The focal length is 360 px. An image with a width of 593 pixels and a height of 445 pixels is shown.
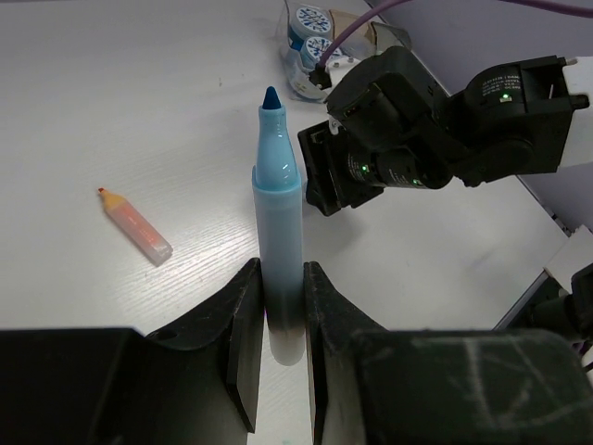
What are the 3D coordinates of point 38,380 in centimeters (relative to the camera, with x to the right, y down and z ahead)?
(-2.3, 1.4, 3.2)

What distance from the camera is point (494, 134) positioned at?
0.842ft

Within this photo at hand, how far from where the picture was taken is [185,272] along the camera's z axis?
0.382 metres

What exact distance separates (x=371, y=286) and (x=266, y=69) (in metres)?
0.373

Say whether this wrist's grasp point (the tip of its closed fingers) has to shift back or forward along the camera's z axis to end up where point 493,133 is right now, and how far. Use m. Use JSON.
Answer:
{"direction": "forward", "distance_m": 0.107}

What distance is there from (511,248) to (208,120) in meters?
0.518

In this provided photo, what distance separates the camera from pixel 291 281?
0.121 metres

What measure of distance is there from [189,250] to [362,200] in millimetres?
198

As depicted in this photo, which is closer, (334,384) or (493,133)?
(334,384)

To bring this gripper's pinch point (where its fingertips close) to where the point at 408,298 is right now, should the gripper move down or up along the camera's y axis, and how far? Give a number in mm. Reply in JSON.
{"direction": "down", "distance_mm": 76}

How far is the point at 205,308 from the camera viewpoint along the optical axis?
0.091 metres

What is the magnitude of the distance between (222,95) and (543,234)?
59.9cm

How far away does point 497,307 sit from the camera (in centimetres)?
52.5

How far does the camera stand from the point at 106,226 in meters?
0.373

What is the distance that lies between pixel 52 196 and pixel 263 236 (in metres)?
0.352

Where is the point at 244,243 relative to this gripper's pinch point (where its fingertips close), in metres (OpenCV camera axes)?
(-0.058, 0.002, 0.273)

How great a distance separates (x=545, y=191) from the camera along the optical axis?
0.726 metres

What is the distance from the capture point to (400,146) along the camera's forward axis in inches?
11.53

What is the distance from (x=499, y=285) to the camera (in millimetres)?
547

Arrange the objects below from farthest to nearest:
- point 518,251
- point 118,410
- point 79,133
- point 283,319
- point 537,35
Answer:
point 537,35 > point 518,251 > point 79,133 > point 283,319 > point 118,410

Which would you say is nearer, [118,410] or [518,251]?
[118,410]

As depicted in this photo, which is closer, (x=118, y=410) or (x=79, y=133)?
(x=118, y=410)

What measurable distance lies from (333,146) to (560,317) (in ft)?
1.290

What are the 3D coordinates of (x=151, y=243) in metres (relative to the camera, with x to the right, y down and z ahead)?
(-0.152, 0.016, 0.371)

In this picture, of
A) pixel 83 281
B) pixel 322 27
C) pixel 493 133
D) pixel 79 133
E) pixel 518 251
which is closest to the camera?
pixel 493 133

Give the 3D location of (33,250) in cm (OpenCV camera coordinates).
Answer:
(-25.0, 2.2, 33.8)

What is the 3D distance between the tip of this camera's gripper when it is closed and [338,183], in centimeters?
25.0
